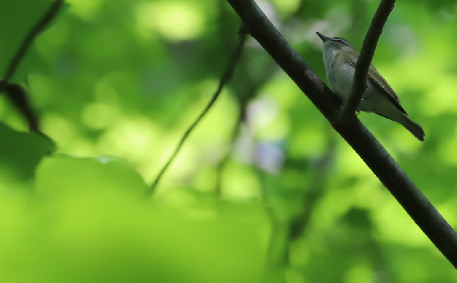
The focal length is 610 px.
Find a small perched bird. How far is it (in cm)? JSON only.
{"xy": [375, 84], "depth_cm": 53.7}
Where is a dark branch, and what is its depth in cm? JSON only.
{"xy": [205, 111], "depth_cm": 45.2}
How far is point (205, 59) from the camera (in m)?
0.50
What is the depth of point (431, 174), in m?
0.53
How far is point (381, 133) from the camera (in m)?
0.57
